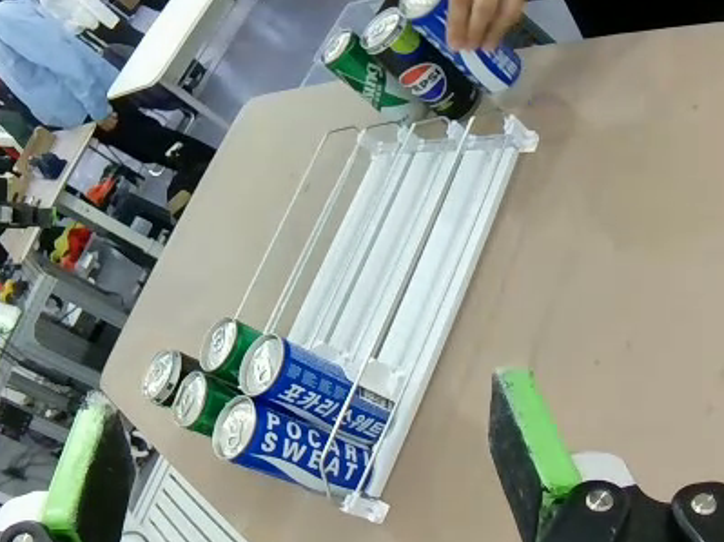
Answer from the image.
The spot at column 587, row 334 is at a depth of 47.4 cm.
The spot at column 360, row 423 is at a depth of 53.7 cm.
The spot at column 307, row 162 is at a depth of 89.9 cm.
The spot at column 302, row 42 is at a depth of 342.9 cm.
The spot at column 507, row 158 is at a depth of 60.7 cm.
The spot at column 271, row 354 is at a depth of 49.6 cm.
